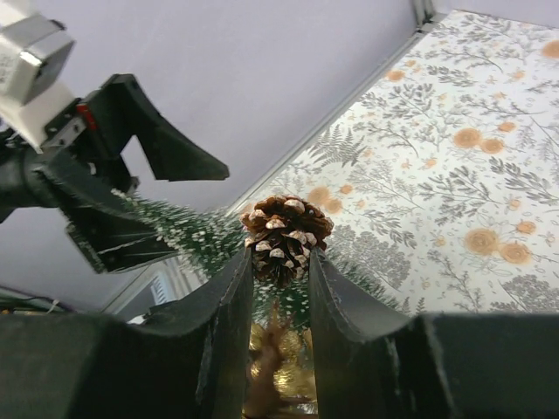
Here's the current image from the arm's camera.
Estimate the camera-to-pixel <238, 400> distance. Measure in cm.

9.2 centimetres from the camera.

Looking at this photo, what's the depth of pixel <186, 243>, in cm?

Looks like 21.0 centimetres.

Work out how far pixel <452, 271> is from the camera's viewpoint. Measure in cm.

Looks like 46.3 centimetres.

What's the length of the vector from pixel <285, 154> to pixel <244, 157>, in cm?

About 9.3 centimetres.

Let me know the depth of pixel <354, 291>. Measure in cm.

That's 9.3 centimetres.

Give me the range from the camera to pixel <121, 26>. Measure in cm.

I'd estimate 51.5 centimetres.

